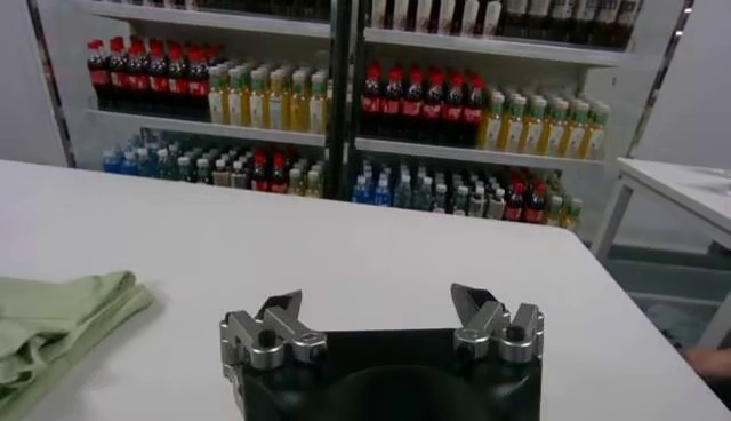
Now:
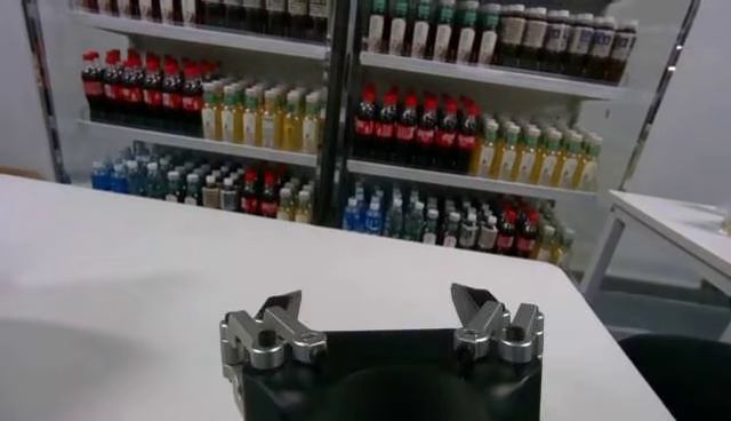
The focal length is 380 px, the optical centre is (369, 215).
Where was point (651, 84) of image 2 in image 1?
[658, 49]
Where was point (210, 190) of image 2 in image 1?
[220, 174]
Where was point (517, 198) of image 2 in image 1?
[524, 170]
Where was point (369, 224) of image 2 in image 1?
[378, 201]
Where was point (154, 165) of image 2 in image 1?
[164, 151]
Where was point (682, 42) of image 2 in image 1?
[690, 5]
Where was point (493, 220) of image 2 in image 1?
[501, 192]
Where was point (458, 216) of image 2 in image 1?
[466, 190]
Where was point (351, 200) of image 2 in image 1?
[360, 178]
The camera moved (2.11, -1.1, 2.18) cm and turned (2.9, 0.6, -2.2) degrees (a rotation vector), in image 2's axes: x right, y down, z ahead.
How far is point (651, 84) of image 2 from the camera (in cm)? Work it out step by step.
In image 1: (658, 49)
Lens distortion: small
With the camera's turn undone = (658, 49) rotated by (-2.9, -0.6, 2.2) degrees = (652, 83)
Disparity in x = 652 − 651 = 1 px, too small to triangulate
Depth by eye ≈ 114.0 cm
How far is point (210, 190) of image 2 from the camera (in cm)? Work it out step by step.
In image 1: (220, 174)
Lens distortion: small
With the camera's turn undone = (220, 174) rotated by (-2.9, -0.6, 2.2) degrees = (217, 187)
Disparity in x = 217 − 210 = 7 px, too small to triangulate
Depth by eye ≈ 140.0 cm
